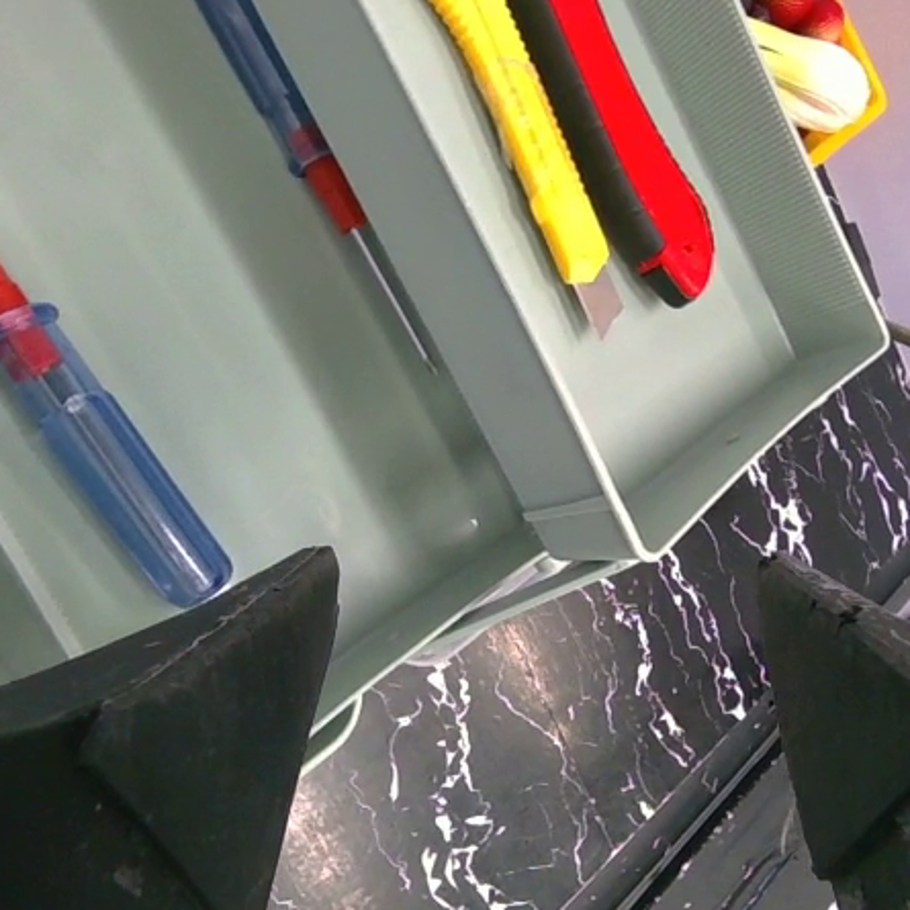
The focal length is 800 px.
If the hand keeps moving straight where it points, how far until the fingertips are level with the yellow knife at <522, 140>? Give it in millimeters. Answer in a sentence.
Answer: Measured along the approach axis, the fingertips are short of the yellow knife at <522, 140> by 166 mm.
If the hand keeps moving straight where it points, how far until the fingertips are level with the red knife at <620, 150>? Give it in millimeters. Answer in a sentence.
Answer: Measured along the approach axis, the fingertips are short of the red knife at <620, 150> by 179 mm.
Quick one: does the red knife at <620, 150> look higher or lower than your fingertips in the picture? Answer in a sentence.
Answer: In the picture, the red knife at <620, 150> appears higher than the fingertips.
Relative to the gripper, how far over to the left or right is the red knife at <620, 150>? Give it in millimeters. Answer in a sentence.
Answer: The lateral move that lines the hand up with the red knife at <620, 150> is 24 mm right.
